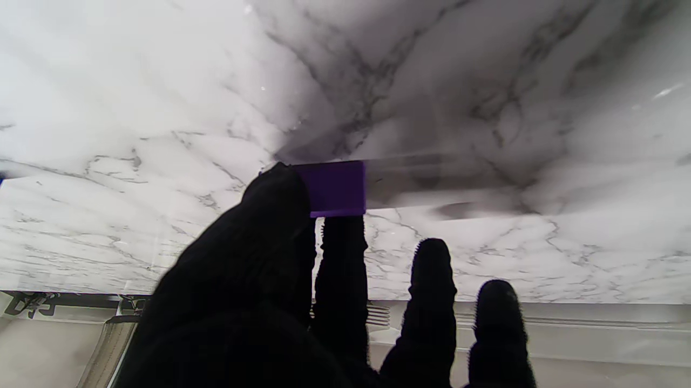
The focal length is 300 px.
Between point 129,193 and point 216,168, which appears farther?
point 129,193

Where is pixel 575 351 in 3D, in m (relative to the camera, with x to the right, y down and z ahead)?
(0.330, 0.203, 0.407)

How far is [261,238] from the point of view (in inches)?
2.76

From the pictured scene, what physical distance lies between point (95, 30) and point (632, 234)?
0.837 ft

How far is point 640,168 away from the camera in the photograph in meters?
0.109

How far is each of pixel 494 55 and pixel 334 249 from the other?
0.082 metres

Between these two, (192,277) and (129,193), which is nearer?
(192,277)

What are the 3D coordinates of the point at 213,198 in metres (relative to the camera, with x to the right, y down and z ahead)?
(-0.064, -0.004, 0.150)

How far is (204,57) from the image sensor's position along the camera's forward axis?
0.240 feet

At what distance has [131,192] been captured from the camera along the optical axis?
0.149 meters

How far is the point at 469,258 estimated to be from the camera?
23.4 cm

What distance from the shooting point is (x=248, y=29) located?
0.066 m

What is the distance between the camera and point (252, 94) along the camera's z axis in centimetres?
8.4

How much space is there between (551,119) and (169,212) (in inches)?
7.30

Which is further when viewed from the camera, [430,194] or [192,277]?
[430,194]

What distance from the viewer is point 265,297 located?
6.4cm

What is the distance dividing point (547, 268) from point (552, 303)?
0.225 meters

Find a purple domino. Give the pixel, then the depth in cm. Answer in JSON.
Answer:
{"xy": [336, 188], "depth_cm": 11.2}
